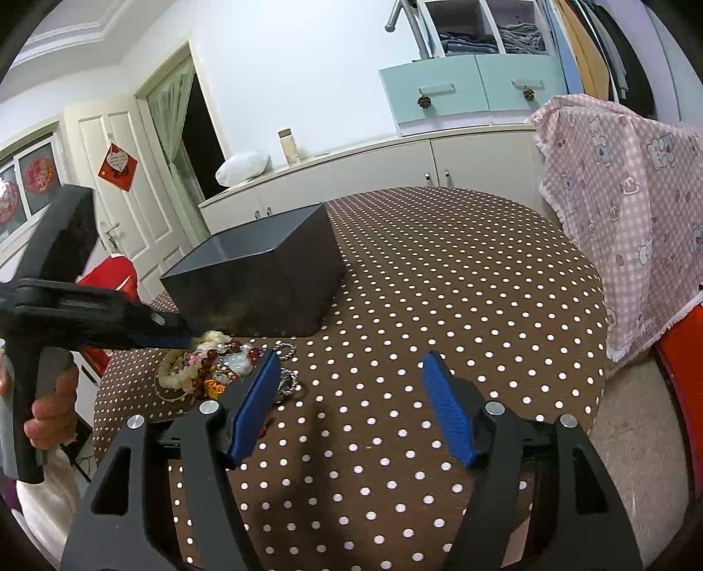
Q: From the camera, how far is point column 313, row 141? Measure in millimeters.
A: 1359
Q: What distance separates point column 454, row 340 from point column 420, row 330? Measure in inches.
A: 0.9
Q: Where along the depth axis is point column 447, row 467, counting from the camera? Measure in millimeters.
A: 89
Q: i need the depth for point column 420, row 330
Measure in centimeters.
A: 16.1
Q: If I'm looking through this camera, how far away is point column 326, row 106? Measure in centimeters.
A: 122.6
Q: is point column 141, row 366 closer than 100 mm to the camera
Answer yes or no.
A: no
